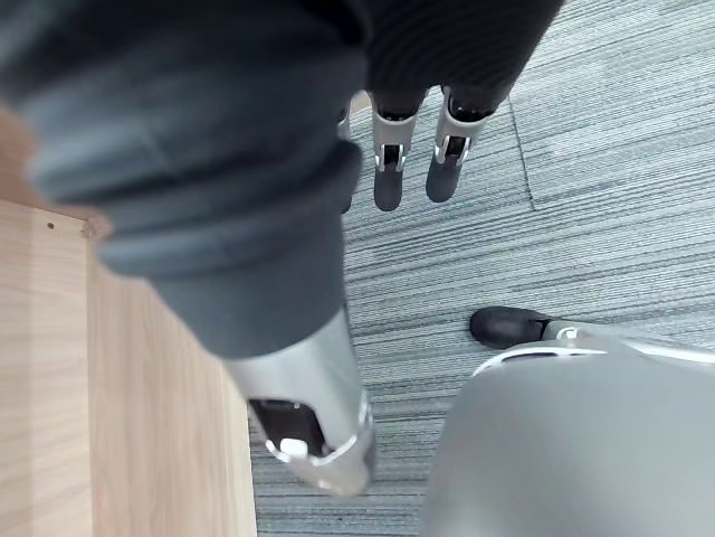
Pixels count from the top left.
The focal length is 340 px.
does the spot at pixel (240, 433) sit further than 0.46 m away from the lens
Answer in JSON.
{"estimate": true}
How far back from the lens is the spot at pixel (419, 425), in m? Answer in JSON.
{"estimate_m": 0.583}
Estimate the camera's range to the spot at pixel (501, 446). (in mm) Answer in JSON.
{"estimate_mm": 174}
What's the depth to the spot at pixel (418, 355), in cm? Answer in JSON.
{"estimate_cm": 59.6}
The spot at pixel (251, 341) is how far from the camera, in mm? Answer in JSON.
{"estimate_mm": 63}
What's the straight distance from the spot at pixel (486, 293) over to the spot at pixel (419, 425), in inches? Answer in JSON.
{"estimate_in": 9.9}
